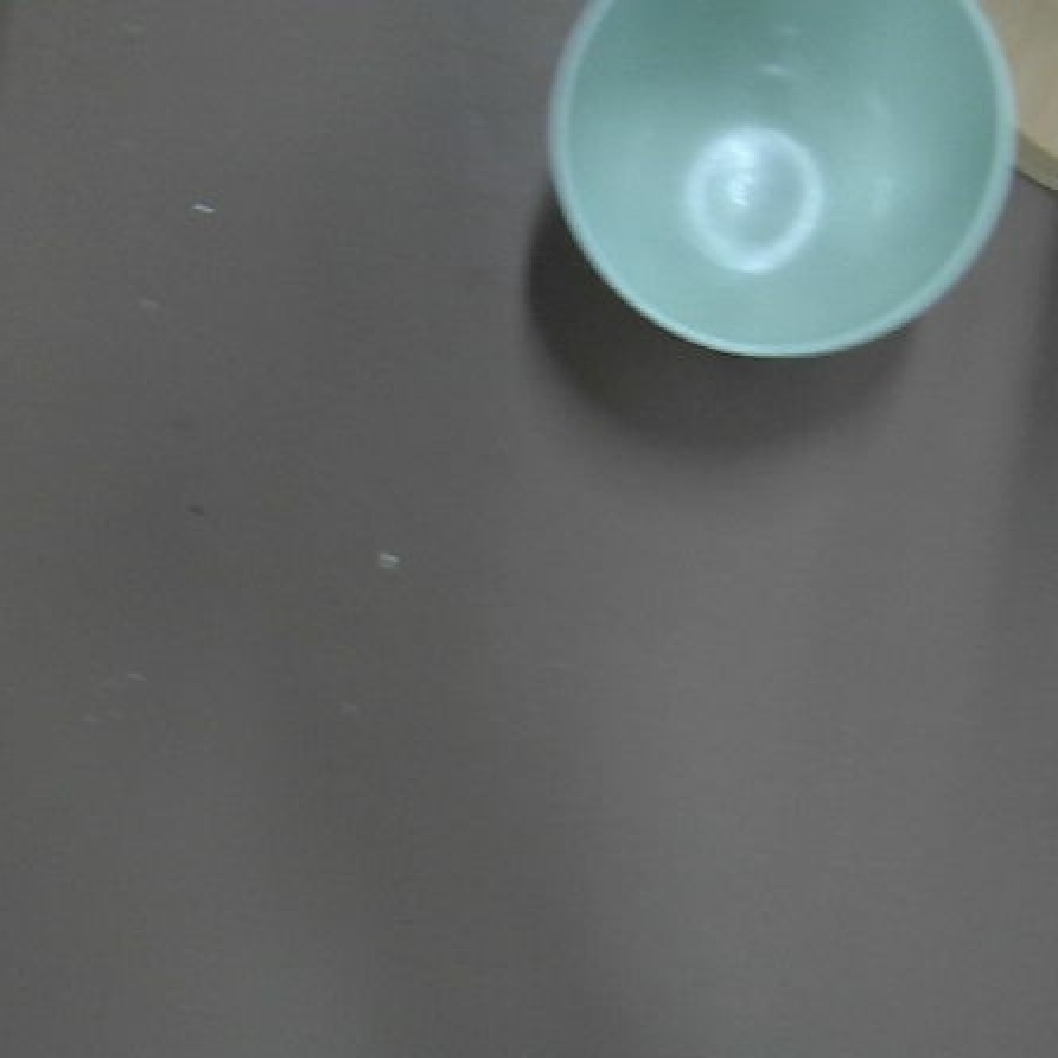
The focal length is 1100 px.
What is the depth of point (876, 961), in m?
0.378
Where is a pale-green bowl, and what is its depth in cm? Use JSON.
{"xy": [784, 171], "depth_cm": 36.7}
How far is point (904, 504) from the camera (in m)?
0.376
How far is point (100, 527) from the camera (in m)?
0.378
